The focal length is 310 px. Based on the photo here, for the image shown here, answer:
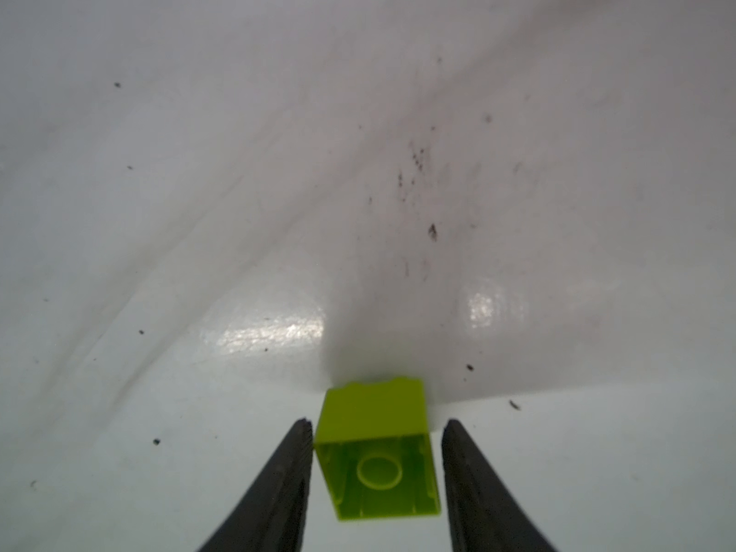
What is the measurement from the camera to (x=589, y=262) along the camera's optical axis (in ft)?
0.278

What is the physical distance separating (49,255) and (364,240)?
0.318 feet

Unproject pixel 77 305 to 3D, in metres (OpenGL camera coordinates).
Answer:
(-0.094, -0.009, -0.103)

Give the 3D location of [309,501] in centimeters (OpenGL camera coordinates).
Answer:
(-2.4, -8.8, -13.3)

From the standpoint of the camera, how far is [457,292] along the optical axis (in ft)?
0.302

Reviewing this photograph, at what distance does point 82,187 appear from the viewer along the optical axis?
0.289 feet

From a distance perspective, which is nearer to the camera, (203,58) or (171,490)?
(203,58)

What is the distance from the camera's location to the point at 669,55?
66 millimetres

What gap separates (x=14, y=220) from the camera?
94 millimetres

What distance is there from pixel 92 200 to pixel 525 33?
120 mm

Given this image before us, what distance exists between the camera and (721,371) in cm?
9.3

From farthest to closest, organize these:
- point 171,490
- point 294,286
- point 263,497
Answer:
point 171,490, point 294,286, point 263,497

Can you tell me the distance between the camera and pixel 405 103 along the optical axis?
2.92 inches

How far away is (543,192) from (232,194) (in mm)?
83

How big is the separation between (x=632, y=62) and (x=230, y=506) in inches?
7.65

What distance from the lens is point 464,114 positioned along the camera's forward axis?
0.074 m

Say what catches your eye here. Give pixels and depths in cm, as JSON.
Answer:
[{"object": "lime green cube", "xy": [376, 459], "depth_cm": 8.6}]

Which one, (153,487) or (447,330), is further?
(153,487)
